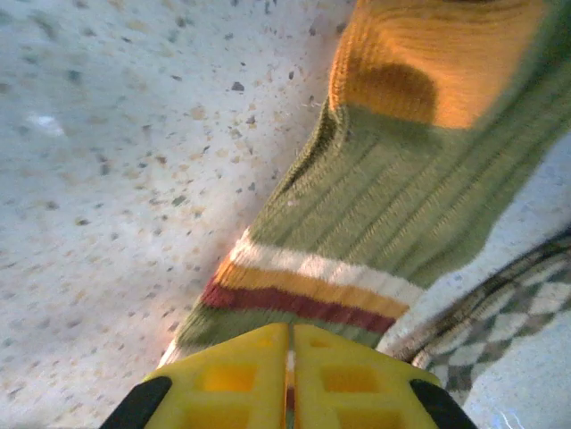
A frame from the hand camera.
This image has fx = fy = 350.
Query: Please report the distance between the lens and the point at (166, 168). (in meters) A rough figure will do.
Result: 0.09 m
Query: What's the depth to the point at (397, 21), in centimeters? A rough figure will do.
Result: 8 cm
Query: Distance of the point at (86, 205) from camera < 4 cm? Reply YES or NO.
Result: NO
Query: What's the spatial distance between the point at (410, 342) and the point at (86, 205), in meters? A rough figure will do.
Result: 0.16 m
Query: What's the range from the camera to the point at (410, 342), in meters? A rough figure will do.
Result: 0.18 m
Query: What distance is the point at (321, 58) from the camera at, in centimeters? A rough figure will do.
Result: 9 cm
